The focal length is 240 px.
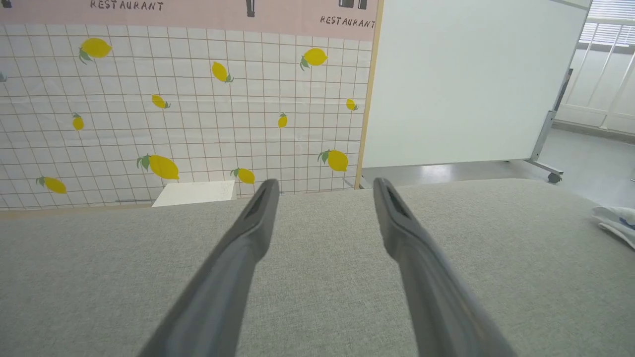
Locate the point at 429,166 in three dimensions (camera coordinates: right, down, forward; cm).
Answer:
(66.3, -2.1, 140.1)

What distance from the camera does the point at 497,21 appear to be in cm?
100.9

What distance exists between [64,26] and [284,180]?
2.462 feet

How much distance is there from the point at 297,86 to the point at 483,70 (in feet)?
2.969

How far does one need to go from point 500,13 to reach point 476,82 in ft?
0.936

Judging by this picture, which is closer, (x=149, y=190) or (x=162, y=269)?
(x=162, y=269)

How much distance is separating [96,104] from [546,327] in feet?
3.371

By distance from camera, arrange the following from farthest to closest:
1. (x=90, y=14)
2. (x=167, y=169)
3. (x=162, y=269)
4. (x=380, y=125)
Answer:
(x=380, y=125)
(x=167, y=169)
(x=90, y=14)
(x=162, y=269)

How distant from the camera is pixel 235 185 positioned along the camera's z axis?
0.882 m

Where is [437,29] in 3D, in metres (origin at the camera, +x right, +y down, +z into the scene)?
(0.496, -0.571, 0.969)

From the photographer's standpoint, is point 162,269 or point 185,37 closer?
point 162,269

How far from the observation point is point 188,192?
0.804 metres

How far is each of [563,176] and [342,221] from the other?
1.795m

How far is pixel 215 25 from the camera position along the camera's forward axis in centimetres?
67.0

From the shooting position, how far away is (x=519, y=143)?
1342mm

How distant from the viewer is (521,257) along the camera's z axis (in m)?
0.285

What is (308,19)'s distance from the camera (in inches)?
28.06

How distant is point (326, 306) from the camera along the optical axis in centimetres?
20.8

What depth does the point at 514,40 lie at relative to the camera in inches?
41.81

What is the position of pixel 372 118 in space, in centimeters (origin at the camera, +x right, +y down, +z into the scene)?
(25.4, -22.9, 107.8)

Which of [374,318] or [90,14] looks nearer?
[374,318]

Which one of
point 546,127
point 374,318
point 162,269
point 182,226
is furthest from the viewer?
point 546,127

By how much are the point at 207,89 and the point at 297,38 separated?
0.310 m
